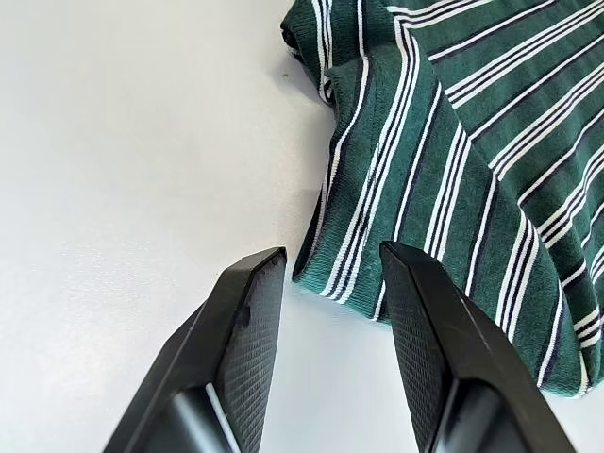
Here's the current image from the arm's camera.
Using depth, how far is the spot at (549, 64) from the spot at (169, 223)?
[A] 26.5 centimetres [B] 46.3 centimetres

A

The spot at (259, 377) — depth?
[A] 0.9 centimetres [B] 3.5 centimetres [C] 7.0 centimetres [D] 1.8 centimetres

C

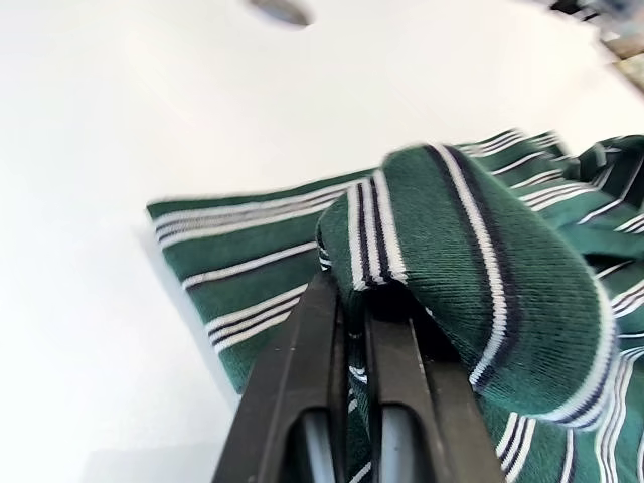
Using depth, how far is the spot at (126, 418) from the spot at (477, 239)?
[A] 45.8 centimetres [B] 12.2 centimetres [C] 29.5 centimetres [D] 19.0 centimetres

B

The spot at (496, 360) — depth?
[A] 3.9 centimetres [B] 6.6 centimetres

B

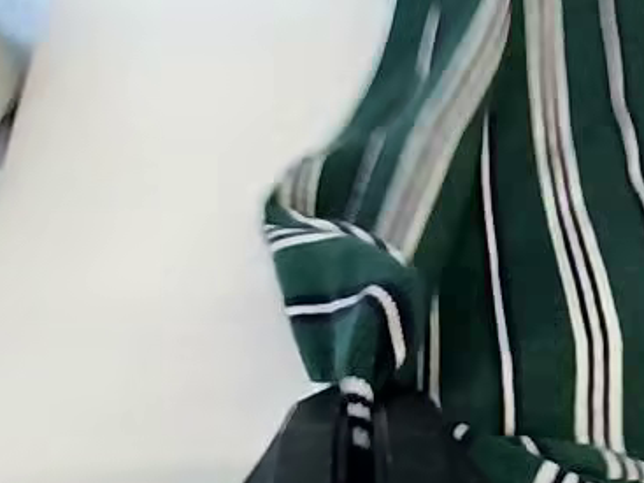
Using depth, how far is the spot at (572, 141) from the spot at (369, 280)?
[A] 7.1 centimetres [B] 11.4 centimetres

B

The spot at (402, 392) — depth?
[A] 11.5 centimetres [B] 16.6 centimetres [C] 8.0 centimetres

C

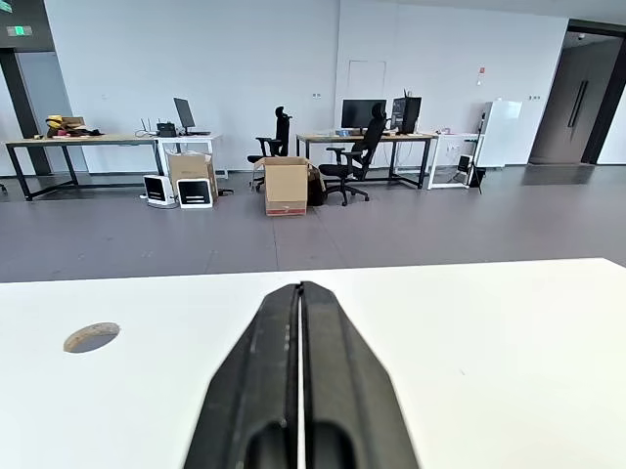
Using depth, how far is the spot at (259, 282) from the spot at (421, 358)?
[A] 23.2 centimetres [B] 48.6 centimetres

A

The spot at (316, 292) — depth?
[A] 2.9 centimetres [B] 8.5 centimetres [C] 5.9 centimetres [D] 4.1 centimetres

B

